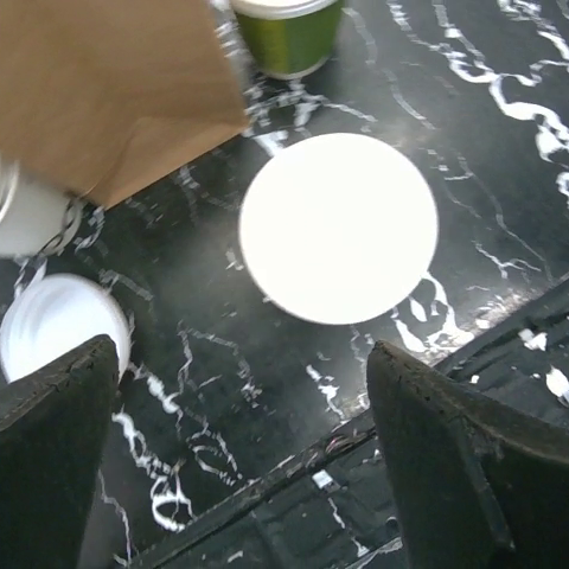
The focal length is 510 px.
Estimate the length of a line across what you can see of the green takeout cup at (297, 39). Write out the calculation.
Actual size ≈ 5.7 cm
Edges: (243, 39), (333, 39)
Apparent size = 333 - 243 = 90 px
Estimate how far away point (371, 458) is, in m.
0.340
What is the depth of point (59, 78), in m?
0.218
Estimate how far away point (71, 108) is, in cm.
23.9
